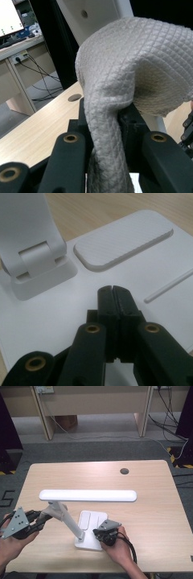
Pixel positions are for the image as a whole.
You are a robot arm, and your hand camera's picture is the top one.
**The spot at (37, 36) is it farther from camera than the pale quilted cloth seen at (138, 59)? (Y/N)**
Y

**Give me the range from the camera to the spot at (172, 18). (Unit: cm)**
113

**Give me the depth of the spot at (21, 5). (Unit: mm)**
5469

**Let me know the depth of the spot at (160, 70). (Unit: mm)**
78

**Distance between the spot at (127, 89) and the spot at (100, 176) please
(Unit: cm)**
4

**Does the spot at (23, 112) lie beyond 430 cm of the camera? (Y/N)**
N

